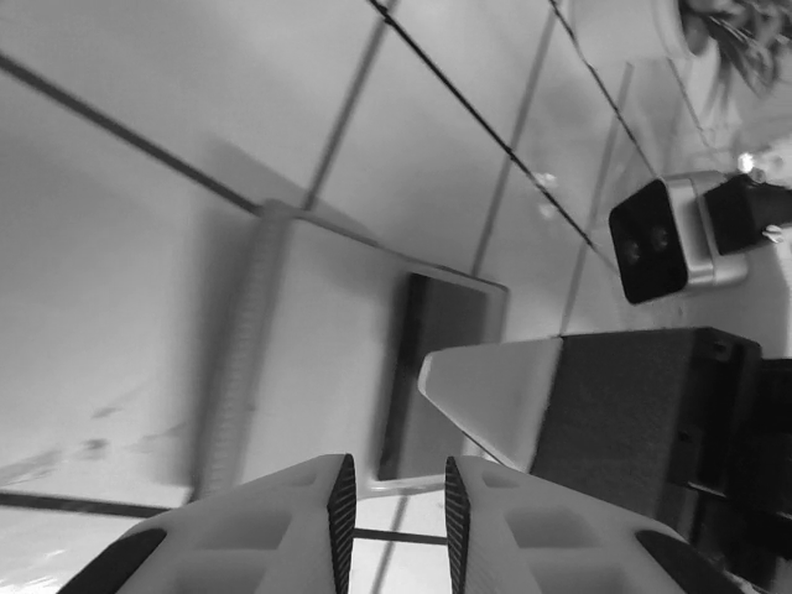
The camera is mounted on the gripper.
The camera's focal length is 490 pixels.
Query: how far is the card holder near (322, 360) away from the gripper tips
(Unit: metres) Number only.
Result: 0.083
